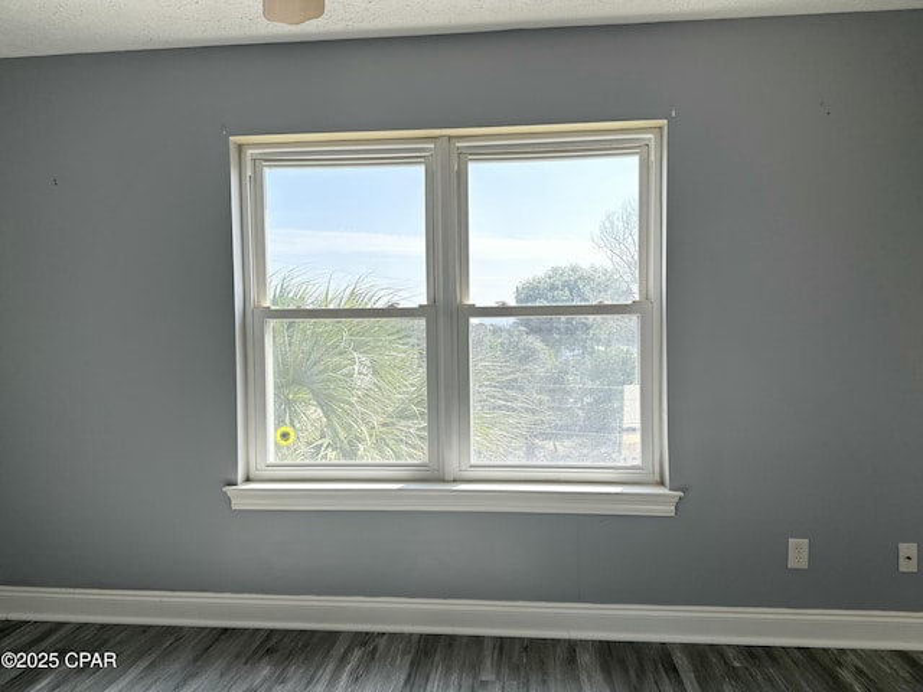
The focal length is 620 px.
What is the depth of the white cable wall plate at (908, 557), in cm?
245.1
